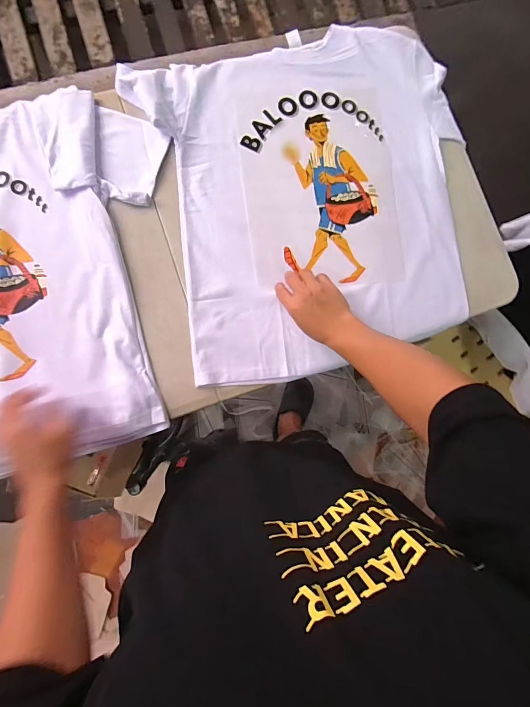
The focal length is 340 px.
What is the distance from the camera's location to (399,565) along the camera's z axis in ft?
0.74

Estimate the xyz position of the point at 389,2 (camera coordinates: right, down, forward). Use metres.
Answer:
(0.573, -1.610, 1.563)

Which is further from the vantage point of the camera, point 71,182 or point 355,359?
point 71,182

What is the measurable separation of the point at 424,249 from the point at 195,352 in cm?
46.6

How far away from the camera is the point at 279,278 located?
0.60 metres

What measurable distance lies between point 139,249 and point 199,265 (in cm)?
10.9

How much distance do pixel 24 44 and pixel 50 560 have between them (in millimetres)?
1986

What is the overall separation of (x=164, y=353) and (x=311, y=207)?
376mm

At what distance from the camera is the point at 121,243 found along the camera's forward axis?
59.3cm

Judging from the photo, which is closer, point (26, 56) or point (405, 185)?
point (405, 185)

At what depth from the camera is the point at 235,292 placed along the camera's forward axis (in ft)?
1.96

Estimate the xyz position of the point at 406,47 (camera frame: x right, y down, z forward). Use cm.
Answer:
(28.0, -60.3, 67.4)

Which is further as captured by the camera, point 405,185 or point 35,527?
point 405,185

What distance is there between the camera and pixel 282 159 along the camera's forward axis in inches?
24.97

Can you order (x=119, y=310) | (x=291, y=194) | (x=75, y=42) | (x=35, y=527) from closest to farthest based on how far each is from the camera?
1. (x=35, y=527)
2. (x=119, y=310)
3. (x=291, y=194)
4. (x=75, y=42)

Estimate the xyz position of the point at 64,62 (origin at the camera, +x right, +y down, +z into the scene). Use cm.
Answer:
(-83.3, -120.7, 141.7)

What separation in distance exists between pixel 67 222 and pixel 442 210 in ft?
2.24

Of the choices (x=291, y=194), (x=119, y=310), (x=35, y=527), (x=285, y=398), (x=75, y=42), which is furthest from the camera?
(x=75, y=42)

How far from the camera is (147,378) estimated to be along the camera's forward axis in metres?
0.56

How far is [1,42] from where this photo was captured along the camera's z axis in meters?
1.41

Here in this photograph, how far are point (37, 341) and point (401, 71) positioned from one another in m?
0.83

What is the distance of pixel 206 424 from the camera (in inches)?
49.98

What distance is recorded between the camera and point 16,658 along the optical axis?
32.6 centimetres
